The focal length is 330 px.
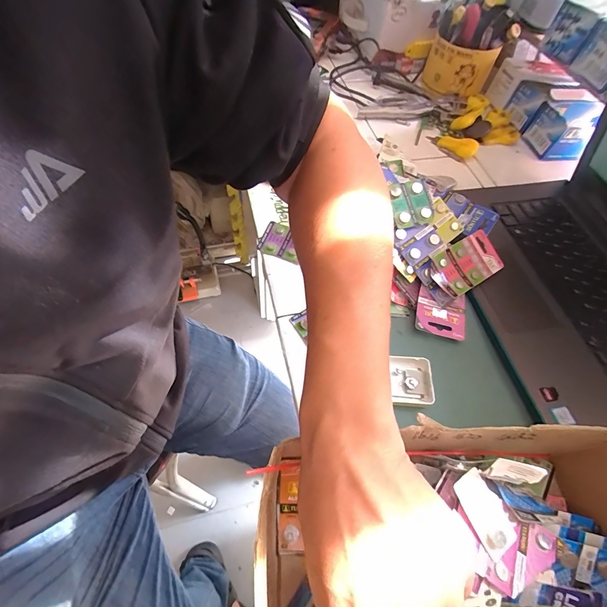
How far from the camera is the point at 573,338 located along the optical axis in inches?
13.54

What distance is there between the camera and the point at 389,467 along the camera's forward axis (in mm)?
168

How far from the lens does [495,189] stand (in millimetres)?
469

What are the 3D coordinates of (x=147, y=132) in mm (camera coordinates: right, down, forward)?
(-82, -89, 174)

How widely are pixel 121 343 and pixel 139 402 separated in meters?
0.051

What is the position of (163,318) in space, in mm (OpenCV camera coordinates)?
(-123, 13, 293)

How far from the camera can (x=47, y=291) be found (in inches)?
6.22

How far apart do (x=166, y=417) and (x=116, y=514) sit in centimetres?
15.4

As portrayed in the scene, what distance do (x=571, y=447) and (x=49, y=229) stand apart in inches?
14.02

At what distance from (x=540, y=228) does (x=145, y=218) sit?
45.9 cm

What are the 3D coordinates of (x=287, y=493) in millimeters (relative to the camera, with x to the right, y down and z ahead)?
(-12, 145, 255)

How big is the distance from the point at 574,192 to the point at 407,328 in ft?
1.100

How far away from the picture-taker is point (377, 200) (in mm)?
225

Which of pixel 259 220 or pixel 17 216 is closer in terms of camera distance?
pixel 17 216

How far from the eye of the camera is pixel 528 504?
0.811ft

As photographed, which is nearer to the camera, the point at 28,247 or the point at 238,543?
the point at 28,247

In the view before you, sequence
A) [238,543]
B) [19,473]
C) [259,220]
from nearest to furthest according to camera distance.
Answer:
[19,473], [259,220], [238,543]

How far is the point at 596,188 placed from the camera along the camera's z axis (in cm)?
43.7

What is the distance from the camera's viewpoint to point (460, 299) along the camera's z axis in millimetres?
359

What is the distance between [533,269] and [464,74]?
385 mm

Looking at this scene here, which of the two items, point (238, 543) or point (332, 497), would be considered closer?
point (332, 497)

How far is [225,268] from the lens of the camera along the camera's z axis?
1255 mm

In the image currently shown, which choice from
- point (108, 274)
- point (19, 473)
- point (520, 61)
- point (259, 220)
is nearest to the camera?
point (108, 274)
